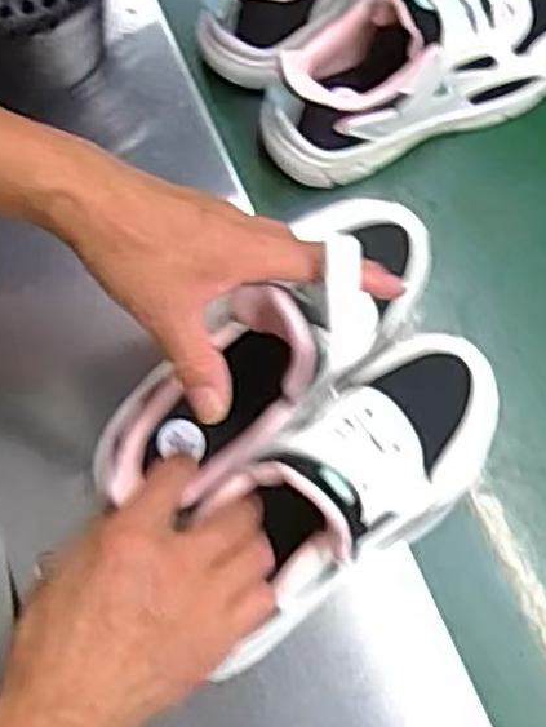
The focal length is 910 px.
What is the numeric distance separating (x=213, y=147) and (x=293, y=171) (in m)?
0.063

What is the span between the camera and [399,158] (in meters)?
0.643

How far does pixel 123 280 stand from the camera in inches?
16.81

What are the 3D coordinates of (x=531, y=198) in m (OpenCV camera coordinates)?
(0.184, -0.119, 0.641)

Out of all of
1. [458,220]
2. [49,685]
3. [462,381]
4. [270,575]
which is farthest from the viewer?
[458,220]

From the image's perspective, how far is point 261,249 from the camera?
44.5cm

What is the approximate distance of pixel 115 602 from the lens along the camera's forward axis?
1.413ft

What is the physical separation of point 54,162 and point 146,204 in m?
0.046

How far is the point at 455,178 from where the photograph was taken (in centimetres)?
64.1

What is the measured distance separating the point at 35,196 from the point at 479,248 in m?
0.338

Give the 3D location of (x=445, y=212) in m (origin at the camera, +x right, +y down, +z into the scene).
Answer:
(0.122, -0.108, 0.637)

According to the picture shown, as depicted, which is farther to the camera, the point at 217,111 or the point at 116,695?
the point at 217,111

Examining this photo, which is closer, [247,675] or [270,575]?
[270,575]

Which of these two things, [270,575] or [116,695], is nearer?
[116,695]

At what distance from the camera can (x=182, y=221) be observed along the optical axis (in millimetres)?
431

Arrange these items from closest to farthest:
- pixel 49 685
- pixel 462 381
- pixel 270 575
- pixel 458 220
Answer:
pixel 49 685 → pixel 270 575 → pixel 462 381 → pixel 458 220

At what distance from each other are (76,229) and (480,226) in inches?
12.74

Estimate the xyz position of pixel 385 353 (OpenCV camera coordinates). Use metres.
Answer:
(0.069, -0.008, 0.560)

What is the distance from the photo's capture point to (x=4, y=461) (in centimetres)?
66.5

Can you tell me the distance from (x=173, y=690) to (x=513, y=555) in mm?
259

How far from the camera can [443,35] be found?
1.813ft

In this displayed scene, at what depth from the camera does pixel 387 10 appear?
55.6 cm

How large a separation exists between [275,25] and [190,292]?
0.265 metres
